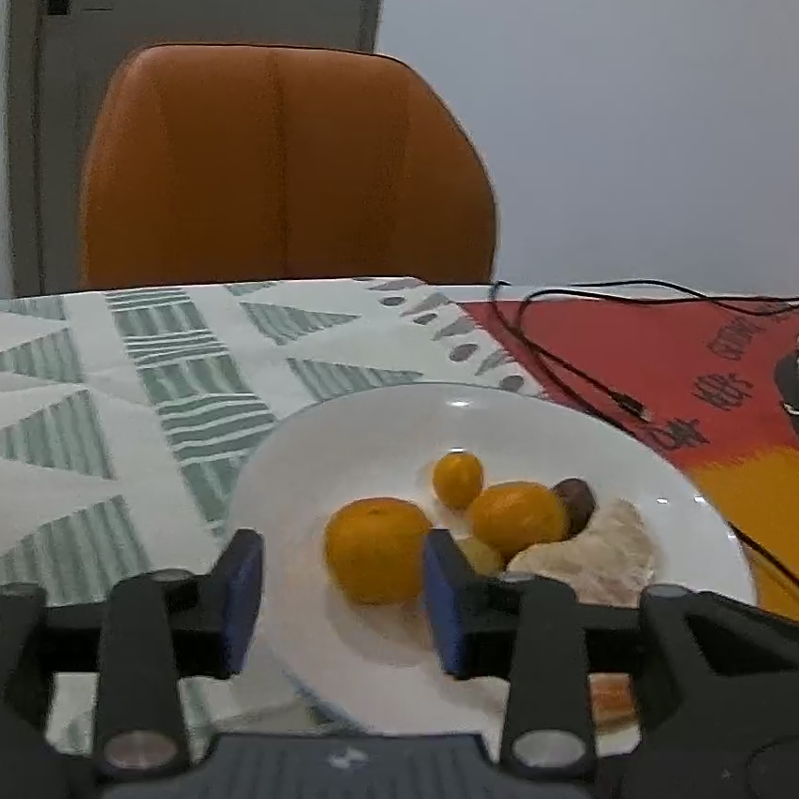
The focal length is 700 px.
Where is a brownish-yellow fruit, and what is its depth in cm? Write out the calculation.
Pixel: (371, 540)
Opposite edges: (377, 497), (377, 603)
Size in the image = 603 - 497 = 106 px
Real size ~ 3.7 cm
Depth = focal length * real size / size in the image = 700 * 3.7 / 106 = 24.4 cm
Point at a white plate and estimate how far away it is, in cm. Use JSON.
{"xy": [365, 662], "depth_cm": 21.4}
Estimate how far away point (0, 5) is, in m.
1.229
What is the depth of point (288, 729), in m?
0.203
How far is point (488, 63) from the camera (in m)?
1.222
